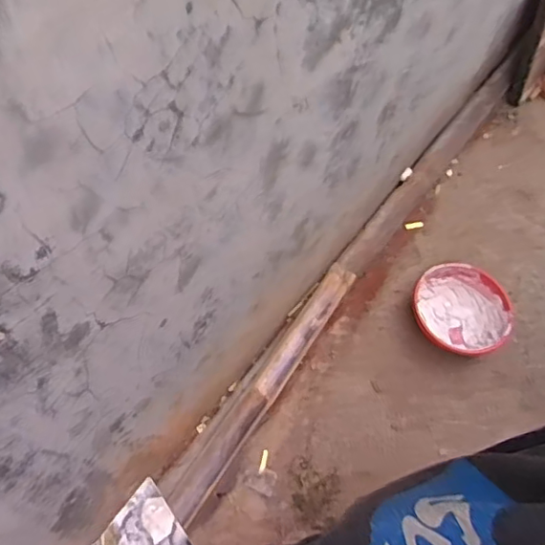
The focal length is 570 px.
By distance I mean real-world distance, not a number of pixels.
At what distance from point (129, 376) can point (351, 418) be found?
0.72 meters

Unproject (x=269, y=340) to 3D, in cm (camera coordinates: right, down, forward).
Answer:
(-1.0, 16.3, 139.5)

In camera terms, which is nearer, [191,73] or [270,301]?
[191,73]

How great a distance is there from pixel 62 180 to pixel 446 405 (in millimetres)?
1202

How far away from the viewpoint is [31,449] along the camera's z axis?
2.202 feet

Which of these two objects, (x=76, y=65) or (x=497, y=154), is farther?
(x=497, y=154)

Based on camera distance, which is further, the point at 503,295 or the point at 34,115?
the point at 503,295

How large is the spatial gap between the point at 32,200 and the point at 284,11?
12.93 inches

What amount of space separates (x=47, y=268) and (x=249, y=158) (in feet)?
1.05

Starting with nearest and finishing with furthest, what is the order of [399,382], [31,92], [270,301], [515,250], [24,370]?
1. [31,92]
2. [24,370]
3. [270,301]
4. [399,382]
5. [515,250]

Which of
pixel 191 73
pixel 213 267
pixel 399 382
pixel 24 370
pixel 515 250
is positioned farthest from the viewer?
pixel 515 250

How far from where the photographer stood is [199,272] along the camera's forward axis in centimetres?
79.4

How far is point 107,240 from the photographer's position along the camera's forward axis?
1.806 ft

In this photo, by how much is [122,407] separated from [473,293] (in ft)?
3.31

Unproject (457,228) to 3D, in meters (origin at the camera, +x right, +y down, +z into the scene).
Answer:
(0.512, -0.126, 1.649)

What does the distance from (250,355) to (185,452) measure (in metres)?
0.26

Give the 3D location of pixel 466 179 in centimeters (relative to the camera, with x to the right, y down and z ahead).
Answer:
(56.2, -27.4, 172.2)

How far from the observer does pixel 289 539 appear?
1.25m

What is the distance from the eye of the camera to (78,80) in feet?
1.29

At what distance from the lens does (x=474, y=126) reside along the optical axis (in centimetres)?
183.5

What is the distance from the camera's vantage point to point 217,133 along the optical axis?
0.61 meters

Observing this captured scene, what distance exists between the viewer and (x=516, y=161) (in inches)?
68.25

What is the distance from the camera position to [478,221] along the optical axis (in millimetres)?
1654
